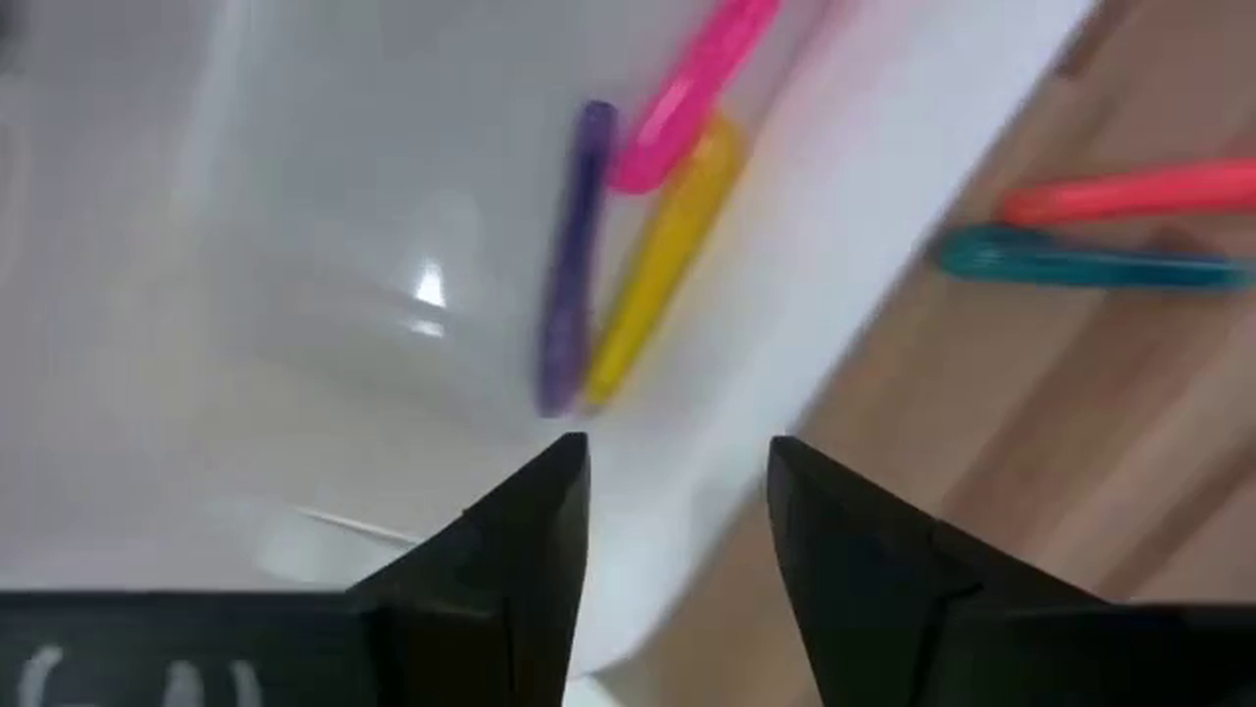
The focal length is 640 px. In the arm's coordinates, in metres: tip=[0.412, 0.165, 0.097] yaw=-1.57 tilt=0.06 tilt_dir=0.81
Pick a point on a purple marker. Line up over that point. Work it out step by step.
Purple marker: pixel (572, 256)
Where the gripper would land: (680, 337)
Offset right in the picture ≈ -0.031 m
Offset up in the picture ≈ 0.025 m
Picture right, in the arm's axes = (cos(yaw), sin(yaw)) = (cos(-1.57), sin(-1.57)) = (0.001, -1.000)
Picture up, in the arm's axes = (-sin(yaw), cos(yaw)) = (1.000, 0.001)
Move = offset right × picture right + offset up × picture up = -0.031 × (0.001, -1.000) + 0.025 × (1.000, 0.001) = (0.025, 0.031) m
Goal = tip + move = (0.412, 0.165) + (0.025, 0.031) = (0.437, 0.196) m
Length of the move = √(0.025² + 0.031²) = 0.040 m
Lined up already (within 0.02 m)? 0.040 ≥ 0.02, so no
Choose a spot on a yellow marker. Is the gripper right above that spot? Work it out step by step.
Yellow marker: pixel (668, 256)
Where the gripper would land: (680, 337)
Offset right in the picture ≈ -0.004 m
Offset up in the picture ≈ 0.025 m
Picture right, in the arm's axes = (cos(yaw), sin(yaw)) = (cos(-1.57), sin(-1.57)) = (0.001, -1.000)
Picture up, in the arm's axes = (-sin(yaw), cos(yaw)) = (1.000, 0.001)
Move = offset right × picture right + offset up × picture up = -0.004 × (0.001, -1.000) + 0.025 × (1.000, 0.001) = (0.025, 0.004) m
Goal = tip + move = (0.412, 0.165) + (0.025, 0.004) = (0.437, 0.169) m
Length of the move = √(0.025² + 0.004²) = 0.025 m
Lined up (within 0.02 m)? 0.025 ≥ 0.02, so no
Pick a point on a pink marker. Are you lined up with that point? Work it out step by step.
Pink marker: pixel (689, 89)
Where the gripper would land: (680, 337)
Offset right in the picture ≈ 0.001 m
Offset up in the picture ≈ 0.068 m
Picture right, in the arm's axes = (cos(yaw), sin(yaw)) = (cos(-1.57), sin(-1.57)) = (0.001, -1.000)
Picture up, in the arm's axes = (-sin(yaw), cos(yaw)) = (1.000, 0.001)
Move = offset right × picture right + offset up × picture up = 0.001 × (0.001, -1.000) + 0.068 × (1.000, 0.001) = (0.068, -0.001) m
Goal = tip + move = (0.412, 0.165) + (0.068, -0.001) = (0.480, 0.164) m
Length of the move = √(0.068² + (-0.001)²) = 0.068 m
Lined up (within 0.02 m)? 0.068 ≥ 0.02, so no
